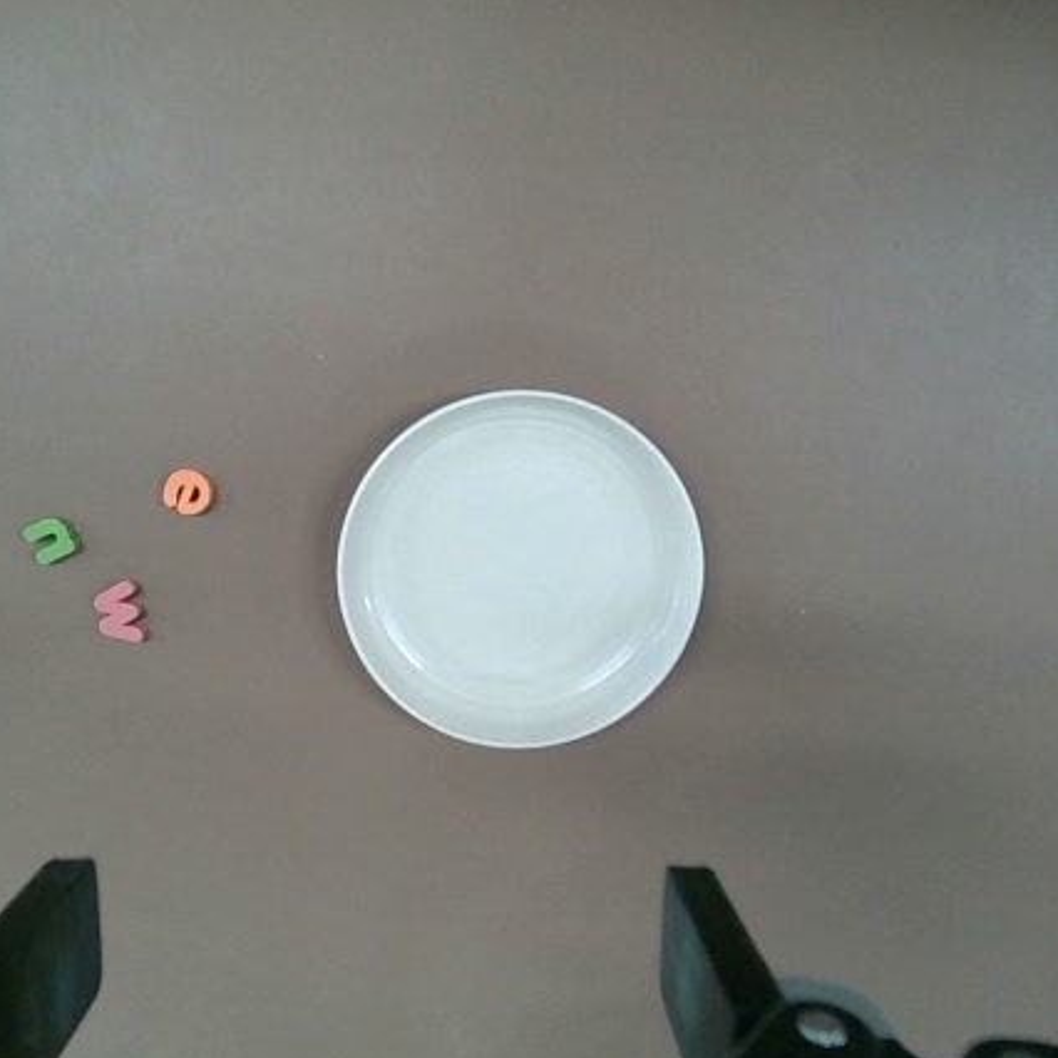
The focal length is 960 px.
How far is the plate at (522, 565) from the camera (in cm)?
52.2
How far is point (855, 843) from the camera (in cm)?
57.1
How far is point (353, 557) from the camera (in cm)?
52.6
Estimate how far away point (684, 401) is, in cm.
52.8
